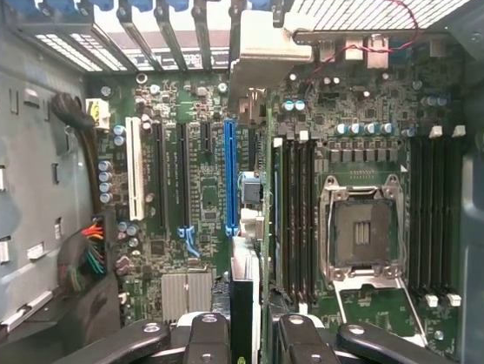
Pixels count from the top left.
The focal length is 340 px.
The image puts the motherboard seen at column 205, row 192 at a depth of 30.1 cm.
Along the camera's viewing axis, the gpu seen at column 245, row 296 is 12.8 cm out.
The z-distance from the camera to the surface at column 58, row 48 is 21.9 cm.
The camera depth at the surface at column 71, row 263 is 23.0 cm.
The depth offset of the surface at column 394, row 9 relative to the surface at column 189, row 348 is 14.2 cm.
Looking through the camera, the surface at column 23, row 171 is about 19.8 cm away.
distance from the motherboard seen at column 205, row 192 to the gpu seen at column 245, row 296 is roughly 18.0 cm
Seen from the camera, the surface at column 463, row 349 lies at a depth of 31.6 cm.
